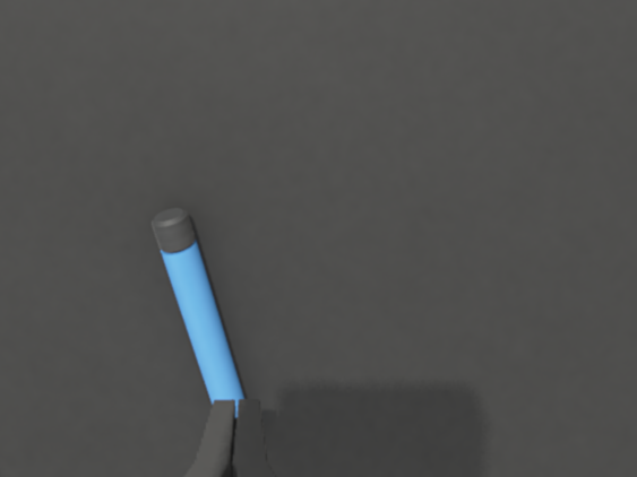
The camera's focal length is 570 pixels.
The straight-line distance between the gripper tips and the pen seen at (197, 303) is 3.9 centimetres.
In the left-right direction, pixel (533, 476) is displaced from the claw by 9.6 centimetres to the right.
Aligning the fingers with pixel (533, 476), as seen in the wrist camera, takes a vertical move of 6.1 centimetres down.
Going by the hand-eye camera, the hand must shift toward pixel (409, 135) up.
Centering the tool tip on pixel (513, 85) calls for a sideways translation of 6.7 centimetres to the right.
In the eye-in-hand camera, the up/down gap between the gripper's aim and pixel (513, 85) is 7.3 centimetres up.
